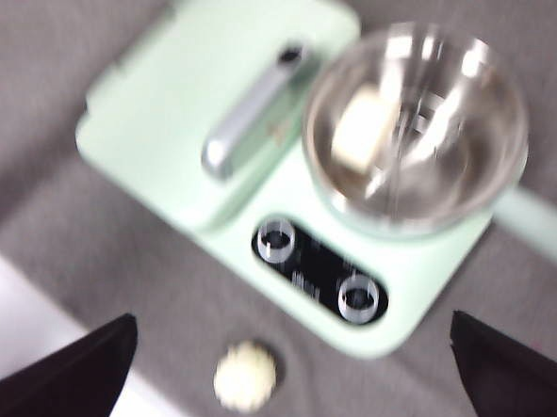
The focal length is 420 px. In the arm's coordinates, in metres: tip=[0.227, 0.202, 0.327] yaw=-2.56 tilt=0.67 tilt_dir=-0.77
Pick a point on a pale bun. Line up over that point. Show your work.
Pale bun: pixel (245, 376)
Going straight down, the gripper lands at: (340, 341)
Gap right in the image ≈ -0.088 m
Gap up in the image ≈ -0.031 m
Image right, in the arm's axes = (cos(yaw), sin(yaw)) = (cos(-2.56), sin(-2.56)) = (-0.836, -0.549)
Image up, in the arm's axes = (-sin(yaw), cos(yaw)) = (0.549, -0.836)
Move = gap right × image right + gap up × image up = -0.088 × (-0.836, -0.549) + (-0.031) × (0.549, -0.836) = (0.057, 0.074) m
Goal = tip + move = (0.227, 0.202) + (0.057, 0.074) = (0.284, 0.276) m
Length of the move = √(0.057² + 0.074²) = 0.093 m
Lined up already (within 0.02 m)? 0.093 ≥ 0.02, so no
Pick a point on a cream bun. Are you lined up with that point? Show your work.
Cream bun: pixel (366, 128)
Going straight down, the gripper lands at: (340, 341)
Gap right in the image ≈ 0.027 m
Gap up in the image ≈ 0.154 m
Image right, in the arm's axes = (cos(yaw), sin(yaw)) = (cos(-2.56), sin(-2.56)) = (-0.836, -0.549)
Image up, in the arm's axes = (-sin(yaw), cos(yaw)) = (0.549, -0.836)
Move = gap right × image right + gap up × image up = 0.027 × (-0.836, -0.549) + 0.154 × (0.549, -0.836) = (0.062, -0.144) m
Goal = tip + move = (0.227, 0.202) + (0.062, -0.144) = (0.289, 0.058) m
Length of the move = √(0.062² + (-0.144)²) = 0.157 m
Lined up (within 0.02 m)? 0.157 ≥ 0.02, so no
